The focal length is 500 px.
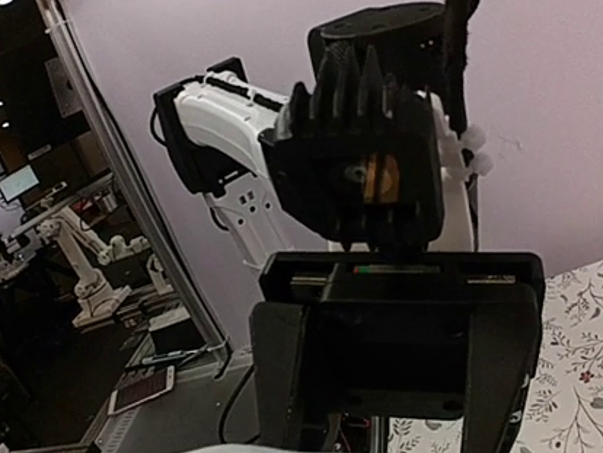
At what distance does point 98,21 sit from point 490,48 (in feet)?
1.97

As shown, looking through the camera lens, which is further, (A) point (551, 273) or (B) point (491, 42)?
(A) point (551, 273)

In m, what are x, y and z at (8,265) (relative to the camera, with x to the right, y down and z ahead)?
(-2.322, 0.288, 3.465)

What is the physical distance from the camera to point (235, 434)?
67.3cm

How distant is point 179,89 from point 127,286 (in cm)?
113.2

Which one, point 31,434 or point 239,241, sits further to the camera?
point 31,434

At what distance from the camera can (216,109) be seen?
15.43 inches

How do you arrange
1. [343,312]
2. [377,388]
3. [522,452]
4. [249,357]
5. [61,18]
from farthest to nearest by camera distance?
[249,357] > [61,18] > [522,452] > [377,388] > [343,312]

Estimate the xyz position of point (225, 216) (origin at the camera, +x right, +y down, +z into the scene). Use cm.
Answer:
(-8.0, -1.1, 52.0)

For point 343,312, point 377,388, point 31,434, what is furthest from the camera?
point 31,434

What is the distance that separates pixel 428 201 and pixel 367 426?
1.729 ft

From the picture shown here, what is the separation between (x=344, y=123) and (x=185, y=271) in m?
0.78

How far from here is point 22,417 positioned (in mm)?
2814

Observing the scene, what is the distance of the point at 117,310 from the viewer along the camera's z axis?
1350mm

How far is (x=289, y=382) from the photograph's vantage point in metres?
0.15

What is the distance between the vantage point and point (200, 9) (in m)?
0.68

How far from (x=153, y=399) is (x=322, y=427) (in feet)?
2.60

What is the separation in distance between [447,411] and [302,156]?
0.398 ft

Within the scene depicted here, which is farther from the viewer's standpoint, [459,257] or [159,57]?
[159,57]

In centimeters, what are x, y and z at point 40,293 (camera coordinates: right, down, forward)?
(-220.4, 54.0, 377.5)

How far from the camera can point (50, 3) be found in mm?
679

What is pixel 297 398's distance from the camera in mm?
146

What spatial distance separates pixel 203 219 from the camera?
805 millimetres
